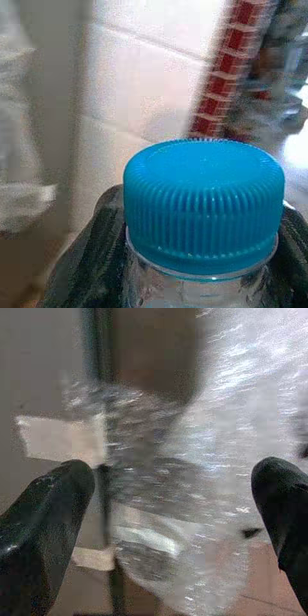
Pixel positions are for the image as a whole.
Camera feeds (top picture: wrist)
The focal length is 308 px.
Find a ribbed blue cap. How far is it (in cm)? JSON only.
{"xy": [203, 202], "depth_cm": 5.6}
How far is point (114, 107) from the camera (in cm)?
71.0
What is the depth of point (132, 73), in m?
0.657
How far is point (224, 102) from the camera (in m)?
0.618
